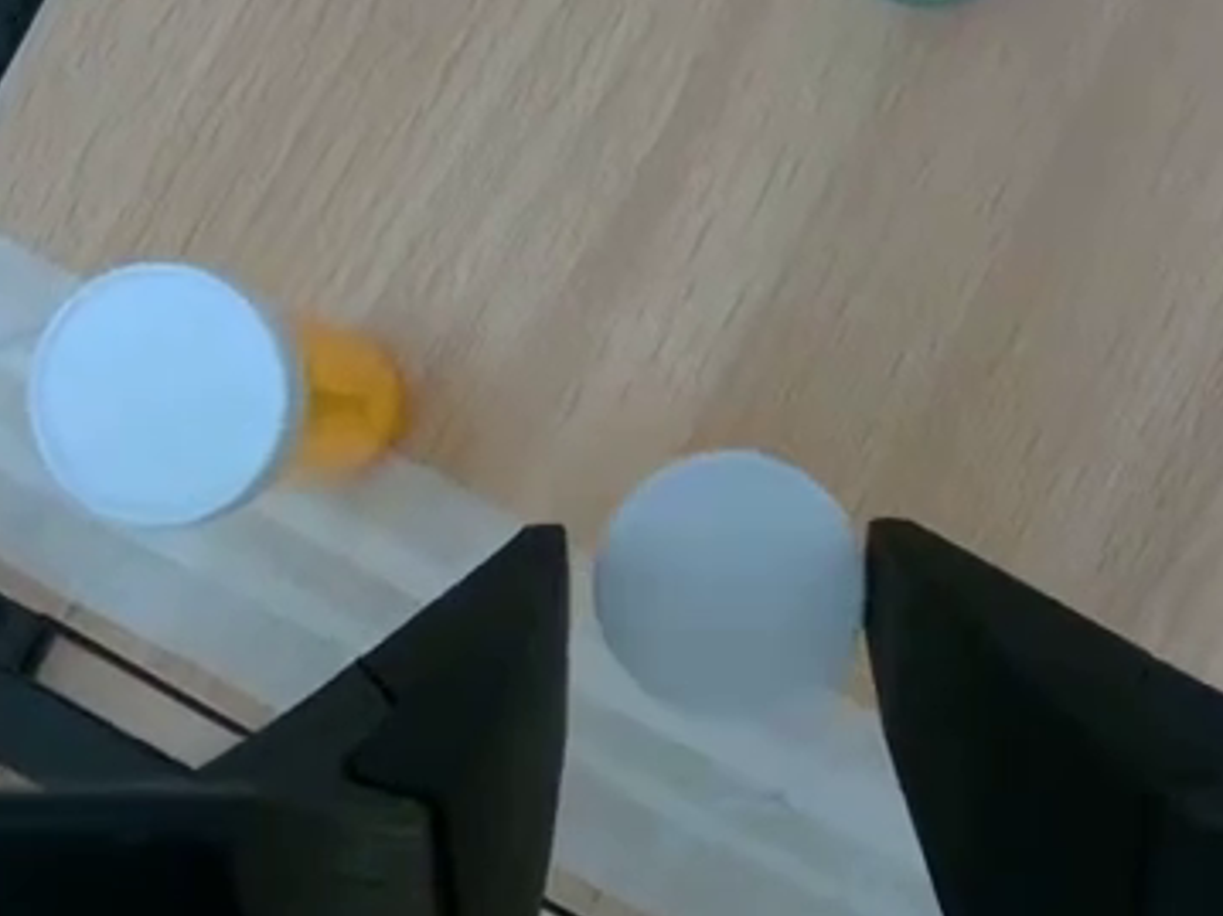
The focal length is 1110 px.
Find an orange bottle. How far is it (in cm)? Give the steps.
Location: (195, 396)
Opposite edges: (218, 277), (218, 512)
Apparent size = 512 - 277 = 235 px
True size ≈ 2.3 cm
Depth = focal length * true size / apparent size = 1110 * 2.3 / 235 = 10.9 cm
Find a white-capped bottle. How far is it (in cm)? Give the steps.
Location: (727, 577)
Opposite edges: (714, 719), (741, 451)
Apparent size = sqrt((741 - 714)^2 + (719 - 451)^2) = 269 px
True size ≈ 2.5 cm
Depth = focal length * true size / apparent size = 1110 * 2.5 / 269 = 10.3 cm
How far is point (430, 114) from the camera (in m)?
0.167
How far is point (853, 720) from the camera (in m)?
0.162
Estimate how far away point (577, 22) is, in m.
0.167
